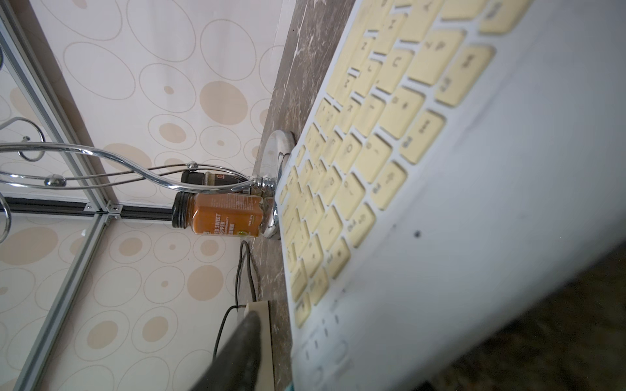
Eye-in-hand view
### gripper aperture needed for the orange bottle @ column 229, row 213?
It's about 4.8 cm across.

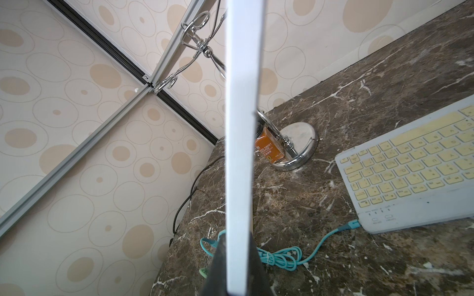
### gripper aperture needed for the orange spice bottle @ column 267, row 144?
It's about 4.7 cm across.

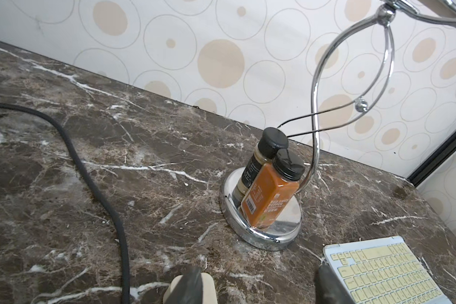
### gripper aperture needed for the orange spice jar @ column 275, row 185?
It's about 5.2 cm across.

